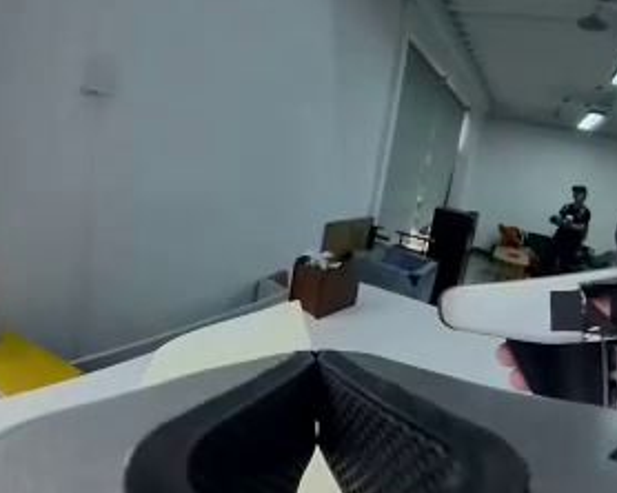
more distant of pixel (229, 258) / pixel (373, 269) ... pixel (373, 269)
further back: pixel (429, 114) or pixel (427, 212) ... pixel (427, 212)
farther from camera (pixel (247, 147) vs pixel (431, 360)) ... pixel (247, 147)
sensor-to-pixel (249, 185) distance ... 1.35 m
estimated 3D distance, pixel (429, 114) to pixel (373, 269) ... 2.36 m
